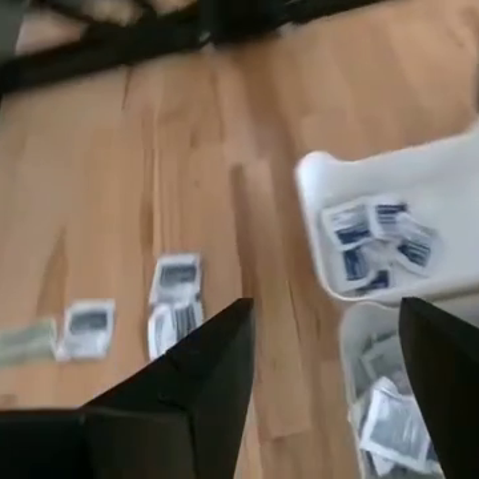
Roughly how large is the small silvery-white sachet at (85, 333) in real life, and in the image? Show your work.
Real size ≈ 5.6 cm
Endpoints: (85, 301), (85, 358)
Size in the image = 358 - 301 = 57 px
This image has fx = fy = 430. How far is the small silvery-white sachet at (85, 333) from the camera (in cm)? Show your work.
Distance = focal length * real size / size in the image = 430 * 5.6 / 57 = 42.2 cm
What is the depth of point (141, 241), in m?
0.45
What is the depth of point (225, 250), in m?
0.42
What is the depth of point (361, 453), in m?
0.27
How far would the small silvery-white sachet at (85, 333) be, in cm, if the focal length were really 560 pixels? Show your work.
Distance = focal length * real size / size in the image = 560 * 5.6 / 57 = 55.0 cm
